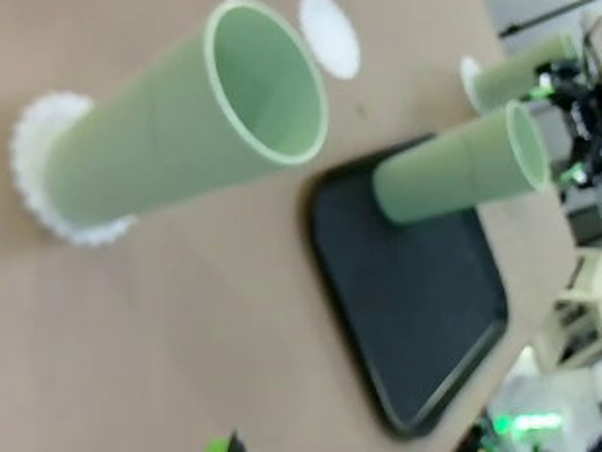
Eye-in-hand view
pixel (271, 219)-pixel (390, 232) closer to camera:
Pixel (271, 219)
sensor-to-pixel (246, 365) distance:
51 cm
pixel (273, 447) depth:
50 cm
estimated 3D distance, pixel (271, 219) to pixel (117, 154):
22 cm
distance camera to pixel (476, 137):
62 cm
spatial distance pixel (476, 137) to pixel (384, 388):
24 cm
pixel (117, 154) depth estimate:
37 cm
pixel (246, 365)–pixel (273, 447) distance:
6 cm
